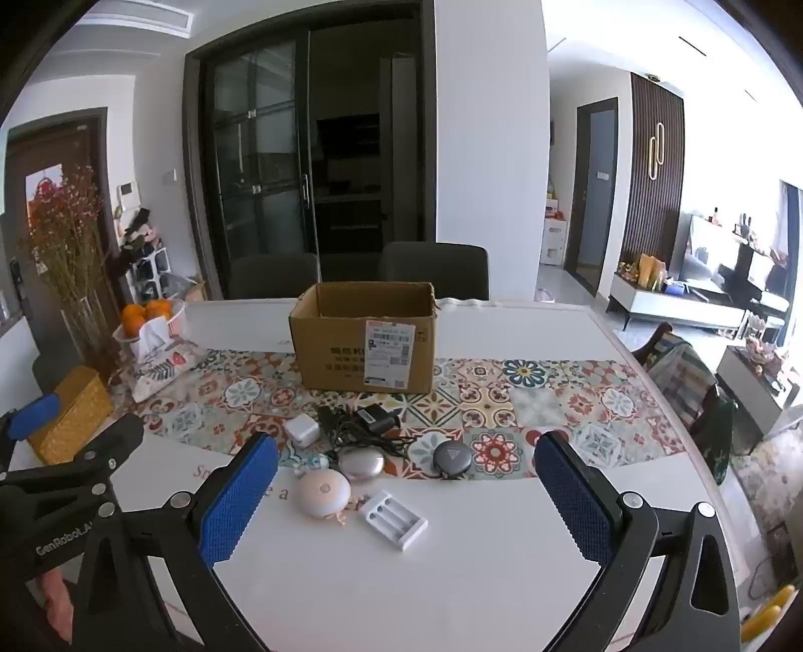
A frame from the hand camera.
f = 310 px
The patterned cloth @ (497, 406) to the cardboard box @ (352, 331), how far in cm? 27.4 cm.
Quick one: is the cardboard box @ (352, 331) under 40 cm wide? True or false? True.
